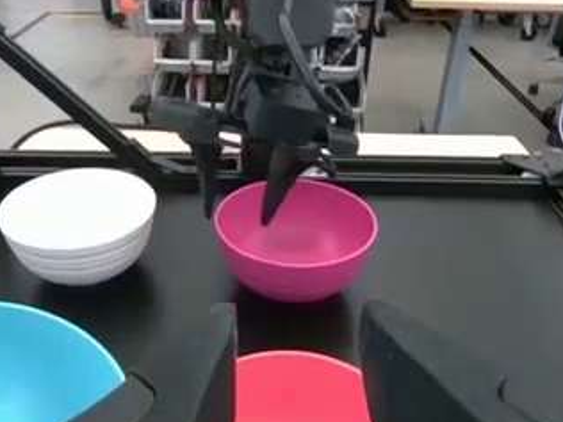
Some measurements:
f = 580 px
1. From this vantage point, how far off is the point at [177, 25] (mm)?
Looks like 2215 millimeters.
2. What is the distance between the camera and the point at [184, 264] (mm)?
The camera is 588 millimeters from the point at [184, 264].
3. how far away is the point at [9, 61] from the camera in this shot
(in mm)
About 635 millimeters from the camera.
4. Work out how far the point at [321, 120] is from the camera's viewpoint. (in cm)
It's about 45.3 centimeters away.
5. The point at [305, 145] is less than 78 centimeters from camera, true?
Yes
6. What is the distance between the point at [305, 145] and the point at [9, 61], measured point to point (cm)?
That's roughly 38.5 centimeters.
